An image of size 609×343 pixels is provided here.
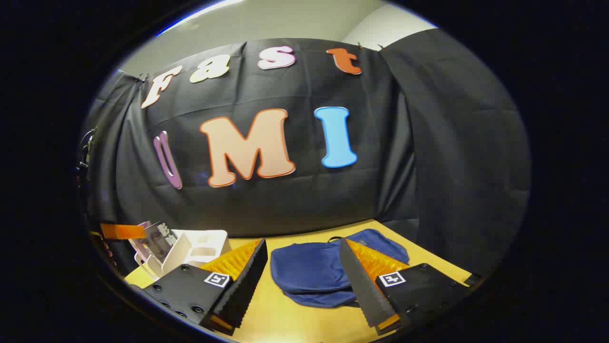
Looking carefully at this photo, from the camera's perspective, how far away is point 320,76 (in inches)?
23.51

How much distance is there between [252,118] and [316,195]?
0.454 m

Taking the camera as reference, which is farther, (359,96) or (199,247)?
(359,96)

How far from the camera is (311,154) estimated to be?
63.1 cm

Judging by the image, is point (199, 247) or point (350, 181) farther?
point (350, 181)

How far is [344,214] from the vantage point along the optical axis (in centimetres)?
69.6

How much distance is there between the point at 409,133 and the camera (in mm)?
724

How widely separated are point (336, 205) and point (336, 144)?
313 millimetres

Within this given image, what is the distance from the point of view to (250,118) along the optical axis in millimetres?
557

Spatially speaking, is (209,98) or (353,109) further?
(353,109)

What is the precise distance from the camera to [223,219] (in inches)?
23.68

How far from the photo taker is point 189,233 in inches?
13.15

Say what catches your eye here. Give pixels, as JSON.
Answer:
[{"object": "yellow table", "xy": [285, 318]}, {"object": "navy fabric schoolbag", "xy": [314, 271]}]

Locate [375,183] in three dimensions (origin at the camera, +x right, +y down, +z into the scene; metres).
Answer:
(0.347, 0.042, 0.704)

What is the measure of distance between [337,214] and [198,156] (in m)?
0.689

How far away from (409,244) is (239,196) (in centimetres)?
70.3

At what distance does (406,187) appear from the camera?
75.4cm

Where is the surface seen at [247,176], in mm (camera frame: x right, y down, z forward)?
(-233, 4, 583)
